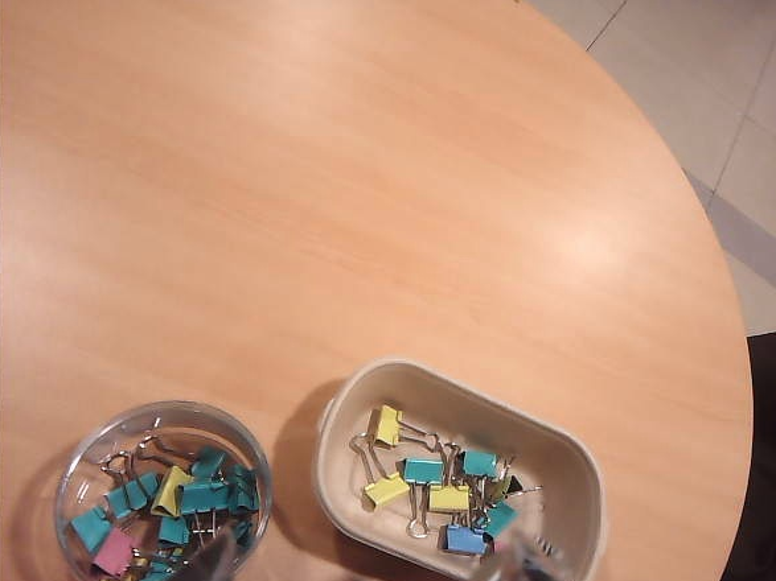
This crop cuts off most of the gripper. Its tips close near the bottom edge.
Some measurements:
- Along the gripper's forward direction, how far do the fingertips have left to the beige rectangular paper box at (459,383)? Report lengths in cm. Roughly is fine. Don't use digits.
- twenty-five centimetres
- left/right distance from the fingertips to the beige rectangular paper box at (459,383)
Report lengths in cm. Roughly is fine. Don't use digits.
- three centimetres to the right
